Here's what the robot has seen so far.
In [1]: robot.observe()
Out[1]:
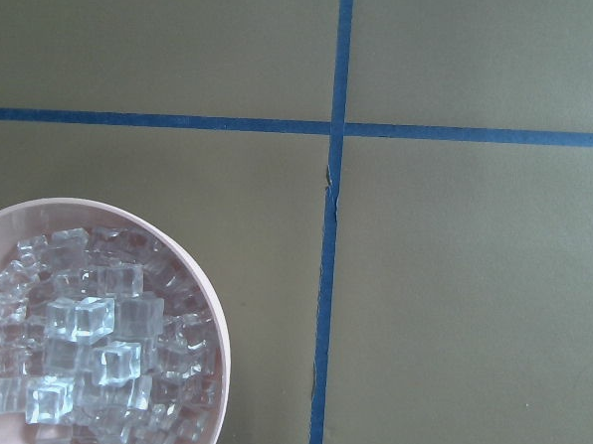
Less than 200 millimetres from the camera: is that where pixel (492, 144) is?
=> no
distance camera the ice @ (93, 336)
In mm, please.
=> ~305 millimetres
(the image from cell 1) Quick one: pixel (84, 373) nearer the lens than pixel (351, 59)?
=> yes
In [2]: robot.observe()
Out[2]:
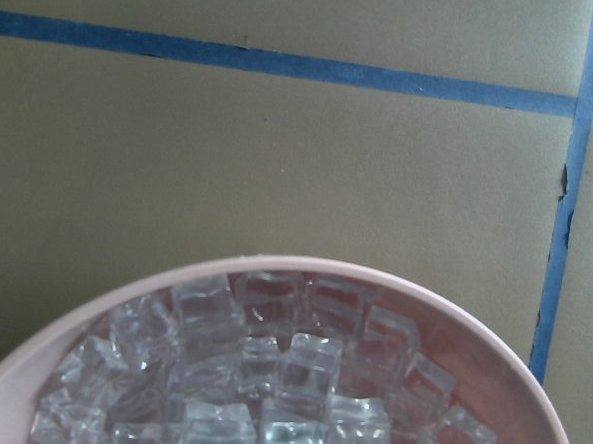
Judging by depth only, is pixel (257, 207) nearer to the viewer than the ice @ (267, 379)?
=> no
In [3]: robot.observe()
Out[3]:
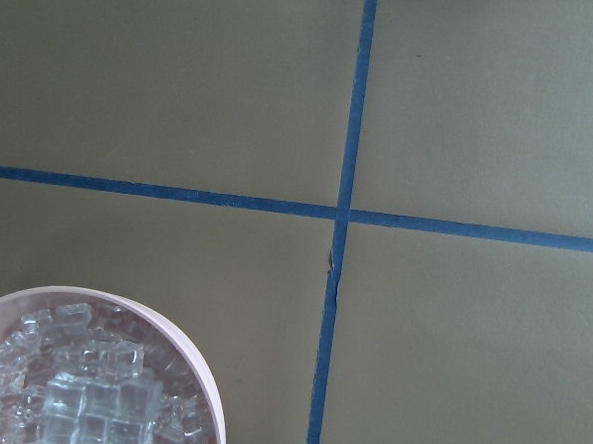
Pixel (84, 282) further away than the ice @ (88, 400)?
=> yes
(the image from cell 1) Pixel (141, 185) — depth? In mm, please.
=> ~367 millimetres
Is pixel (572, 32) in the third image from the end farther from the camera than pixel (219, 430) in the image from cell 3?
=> yes
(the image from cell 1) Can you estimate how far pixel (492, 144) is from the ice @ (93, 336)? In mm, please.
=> ~313 millimetres
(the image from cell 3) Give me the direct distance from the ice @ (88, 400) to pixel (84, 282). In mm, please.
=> ~102 millimetres
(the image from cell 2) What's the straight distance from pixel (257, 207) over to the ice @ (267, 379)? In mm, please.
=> ~81 millimetres
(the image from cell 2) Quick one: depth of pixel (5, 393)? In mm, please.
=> ~135 millimetres
